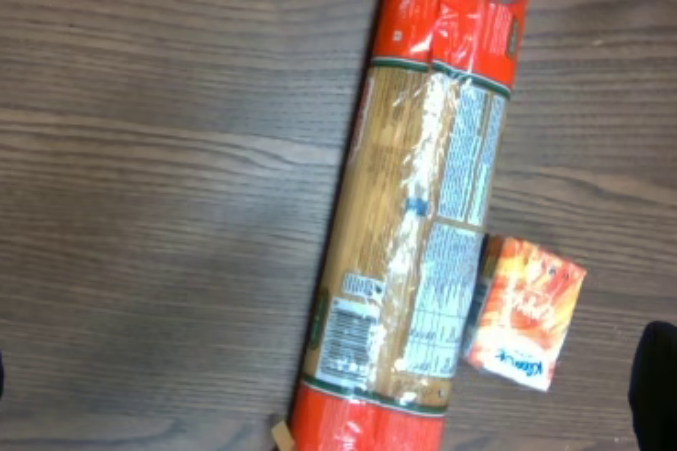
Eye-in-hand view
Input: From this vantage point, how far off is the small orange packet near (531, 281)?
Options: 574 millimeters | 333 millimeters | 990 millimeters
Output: 333 millimeters
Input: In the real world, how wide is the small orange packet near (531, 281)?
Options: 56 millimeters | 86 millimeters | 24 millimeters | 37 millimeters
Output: 56 millimeters
